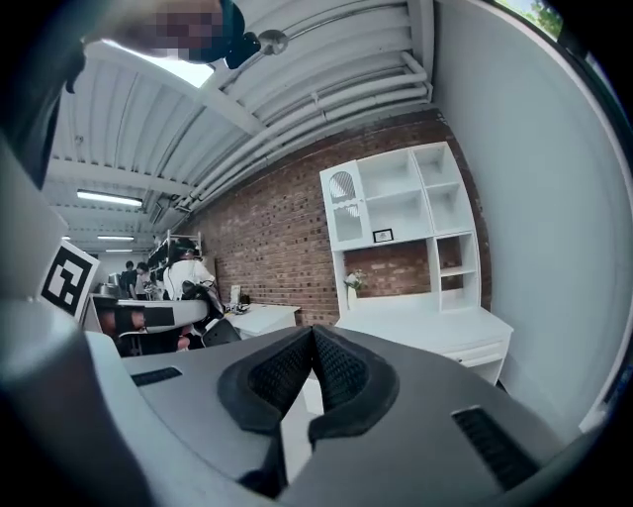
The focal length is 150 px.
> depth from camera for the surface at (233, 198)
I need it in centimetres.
The camera is 202.2 cm from the surface at (233, 198).
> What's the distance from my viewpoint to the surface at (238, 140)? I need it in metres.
1.576 m or so.
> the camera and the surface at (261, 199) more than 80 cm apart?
yes
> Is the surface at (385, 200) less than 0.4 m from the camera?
no
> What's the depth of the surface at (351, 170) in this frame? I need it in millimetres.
Maybe 996 mm.
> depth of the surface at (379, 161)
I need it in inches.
38.8 in, roughly.
